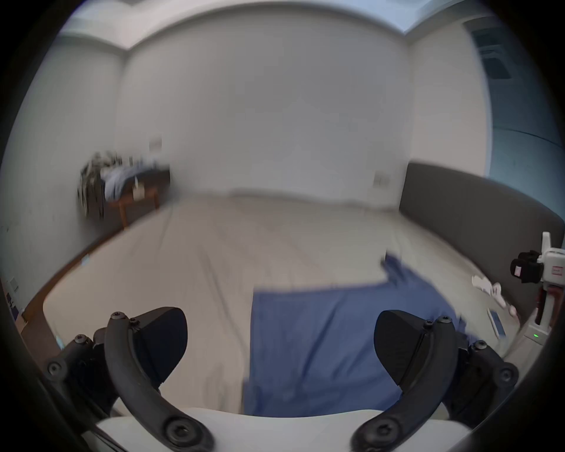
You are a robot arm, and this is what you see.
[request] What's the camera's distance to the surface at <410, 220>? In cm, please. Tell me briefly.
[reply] About 119.9 cm from the camera.
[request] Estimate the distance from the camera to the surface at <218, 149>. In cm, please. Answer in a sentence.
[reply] Its depth is about 128.8 cm.
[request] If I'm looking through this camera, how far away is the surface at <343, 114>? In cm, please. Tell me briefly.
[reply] Estimated at 114.0 cm.
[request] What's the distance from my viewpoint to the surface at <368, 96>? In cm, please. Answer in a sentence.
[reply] It's about 104.6 cm away.
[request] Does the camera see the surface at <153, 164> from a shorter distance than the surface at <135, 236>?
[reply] No
